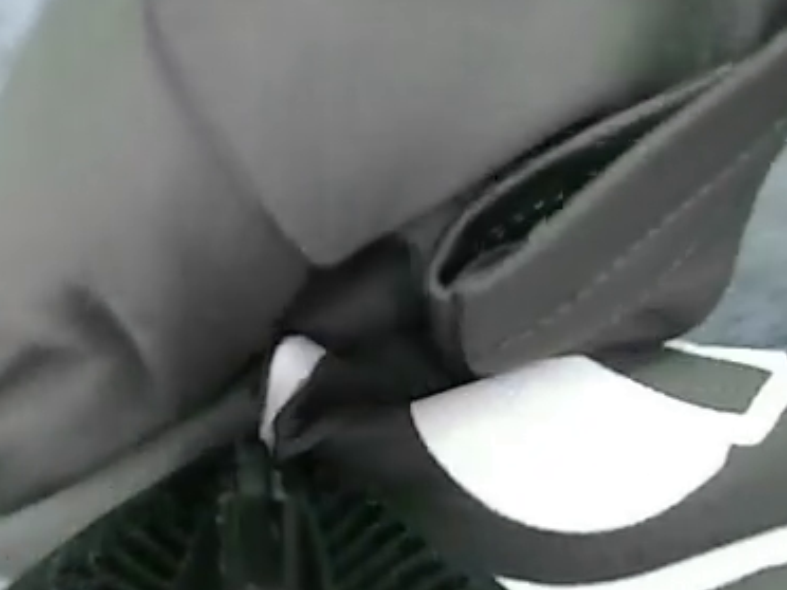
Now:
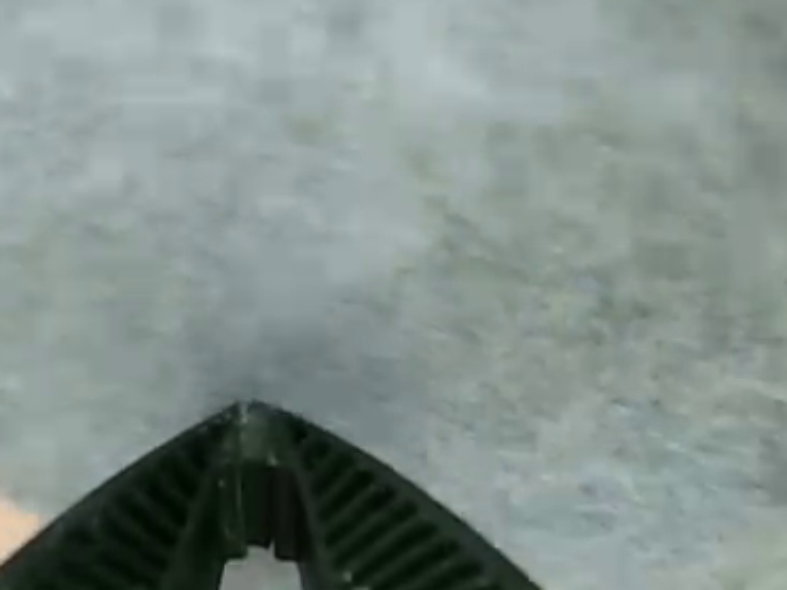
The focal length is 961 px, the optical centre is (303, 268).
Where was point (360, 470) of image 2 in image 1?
on the gripper
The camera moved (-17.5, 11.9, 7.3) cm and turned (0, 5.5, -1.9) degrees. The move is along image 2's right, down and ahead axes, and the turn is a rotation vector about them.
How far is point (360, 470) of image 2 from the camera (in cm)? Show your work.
In image 1: it moves with the camera, so can't triangulate
Estimated depth: about 10.9 cm
